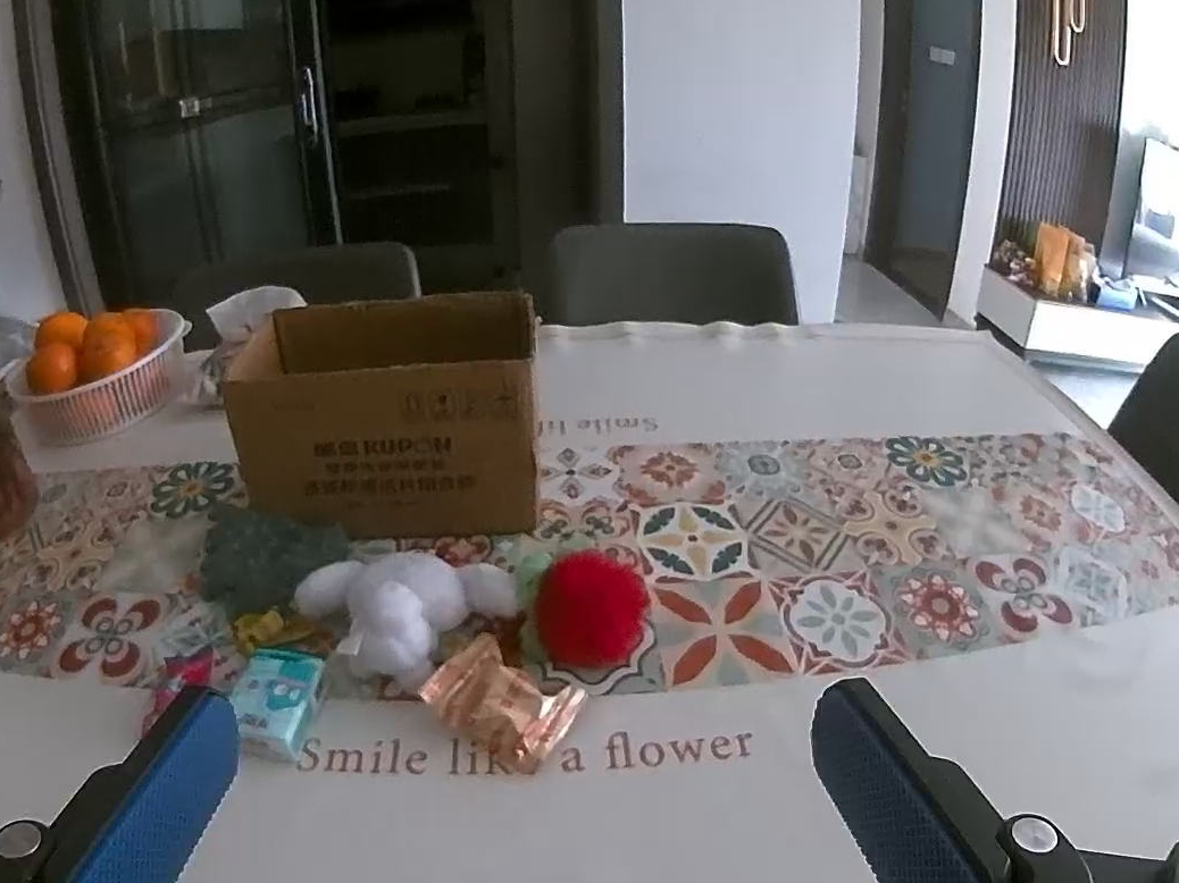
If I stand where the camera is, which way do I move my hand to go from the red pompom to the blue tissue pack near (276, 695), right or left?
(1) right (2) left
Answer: (2)
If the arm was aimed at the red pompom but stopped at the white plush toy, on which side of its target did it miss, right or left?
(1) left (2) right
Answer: (1)
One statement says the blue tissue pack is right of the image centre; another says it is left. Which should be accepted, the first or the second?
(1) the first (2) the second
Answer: (2)
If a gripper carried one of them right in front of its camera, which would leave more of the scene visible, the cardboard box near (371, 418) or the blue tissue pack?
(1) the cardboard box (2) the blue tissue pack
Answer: (2)
